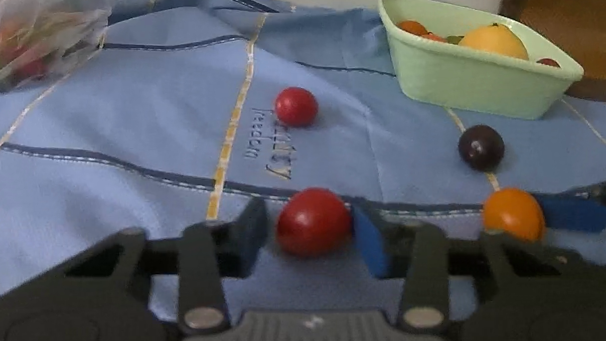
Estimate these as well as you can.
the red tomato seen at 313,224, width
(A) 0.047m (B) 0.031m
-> (B) 0.031m
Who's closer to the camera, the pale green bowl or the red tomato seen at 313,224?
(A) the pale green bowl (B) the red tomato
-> (B) the red tomato
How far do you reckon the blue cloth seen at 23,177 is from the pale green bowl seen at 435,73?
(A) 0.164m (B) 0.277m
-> (B) 0.277m
